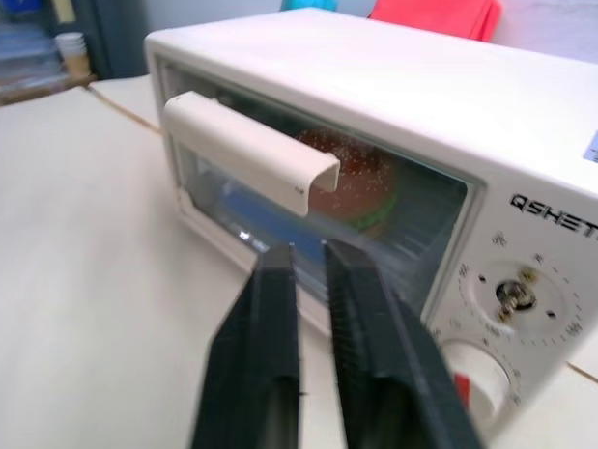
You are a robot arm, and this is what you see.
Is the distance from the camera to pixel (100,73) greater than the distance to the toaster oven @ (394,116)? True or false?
True
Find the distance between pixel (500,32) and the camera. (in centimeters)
Roughly 53.8 centimeters
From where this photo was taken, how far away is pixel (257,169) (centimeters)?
Roughly 20.7 centimeters
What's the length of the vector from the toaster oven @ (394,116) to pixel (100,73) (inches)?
Roughly 41.0 inches
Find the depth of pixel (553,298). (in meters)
Roughly 0.152 meters
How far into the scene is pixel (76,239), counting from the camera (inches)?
Roughly 14.7 inches
